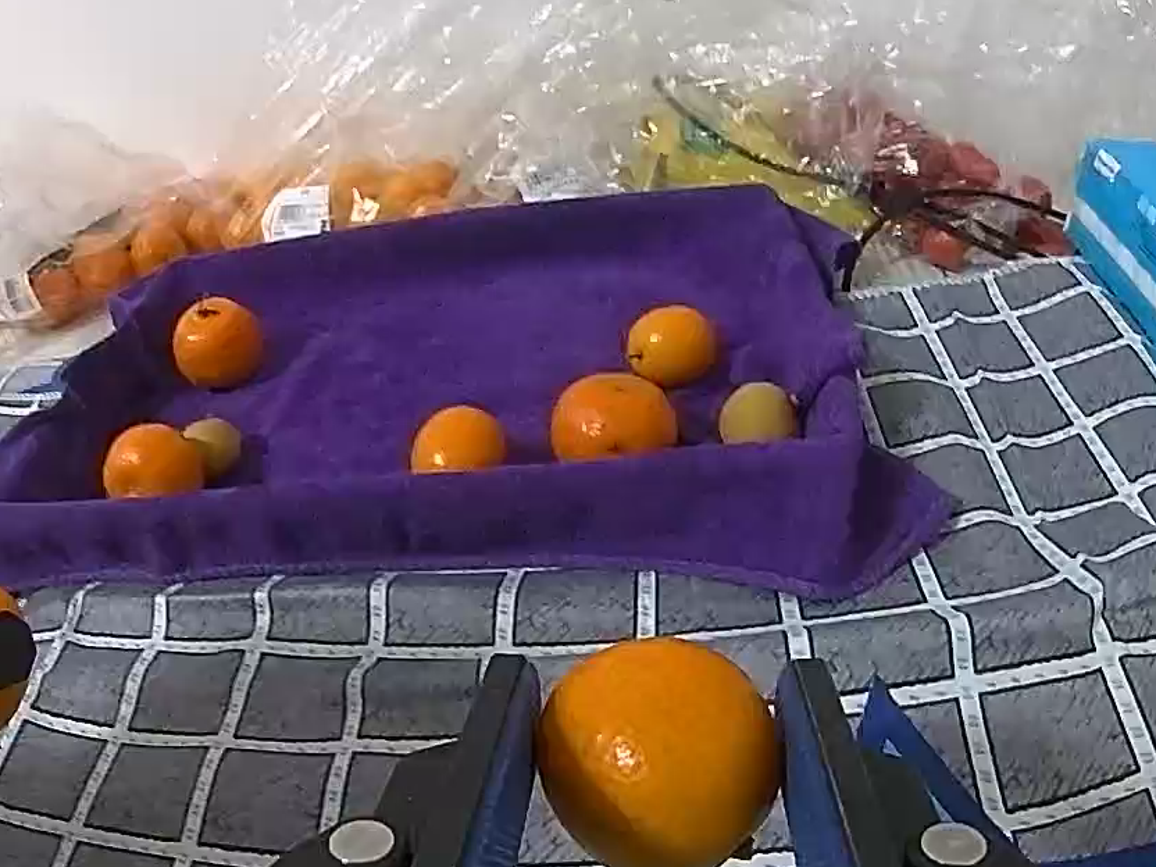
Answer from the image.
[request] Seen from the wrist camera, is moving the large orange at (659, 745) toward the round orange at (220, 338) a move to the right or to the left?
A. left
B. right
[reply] A
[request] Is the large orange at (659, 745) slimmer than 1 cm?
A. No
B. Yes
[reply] A
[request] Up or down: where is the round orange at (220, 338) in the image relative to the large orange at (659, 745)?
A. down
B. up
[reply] B
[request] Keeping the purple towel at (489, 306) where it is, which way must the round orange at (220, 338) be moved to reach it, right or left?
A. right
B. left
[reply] A
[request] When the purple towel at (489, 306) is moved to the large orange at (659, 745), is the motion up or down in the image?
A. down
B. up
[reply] A
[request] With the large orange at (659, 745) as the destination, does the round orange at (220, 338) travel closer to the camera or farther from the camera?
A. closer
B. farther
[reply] A
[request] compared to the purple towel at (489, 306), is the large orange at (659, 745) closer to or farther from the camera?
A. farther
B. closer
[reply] B
